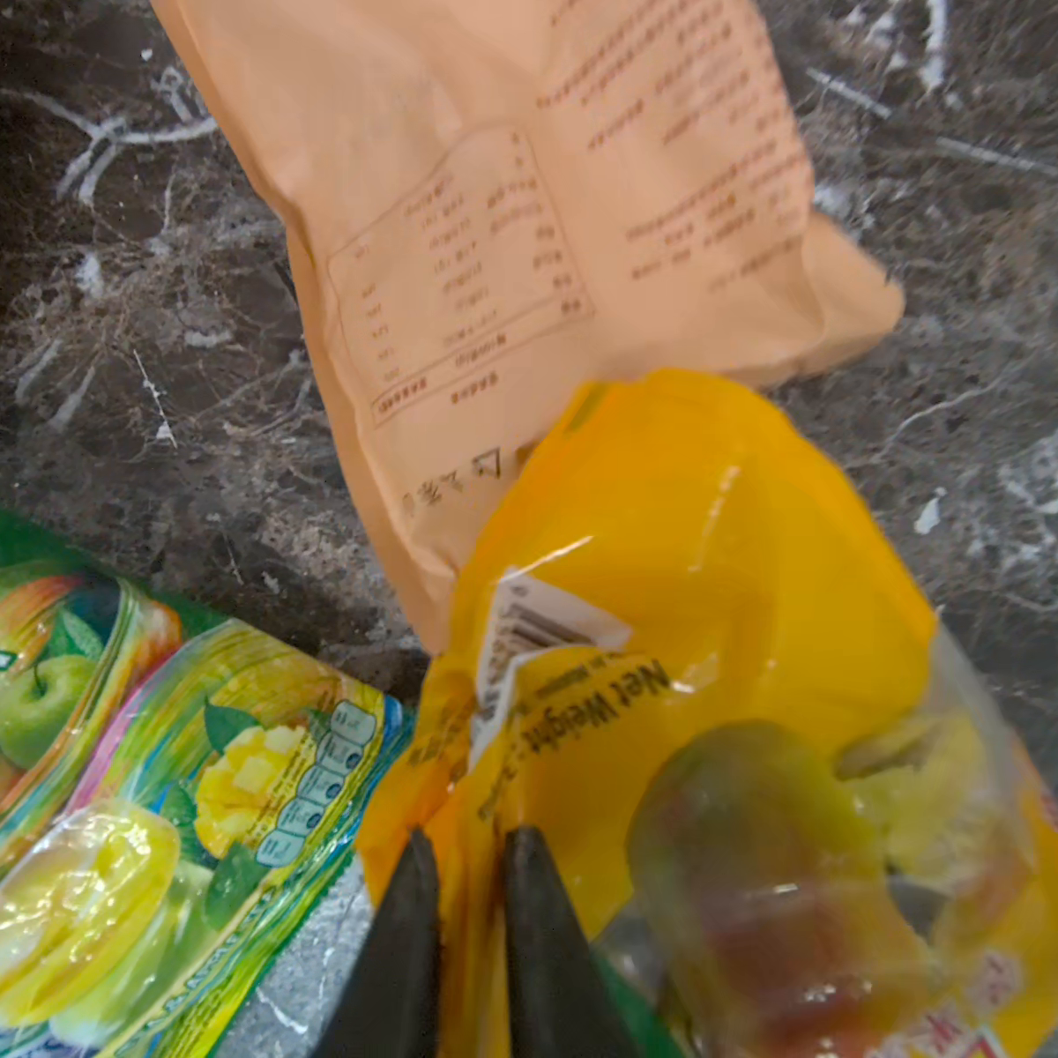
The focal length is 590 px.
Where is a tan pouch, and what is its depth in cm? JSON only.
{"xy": [532, 174], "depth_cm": 14.4}
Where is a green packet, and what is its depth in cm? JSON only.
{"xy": [26, 787], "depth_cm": 12.9}
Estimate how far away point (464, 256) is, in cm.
14.7
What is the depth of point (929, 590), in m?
0.180
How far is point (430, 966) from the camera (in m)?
0.068
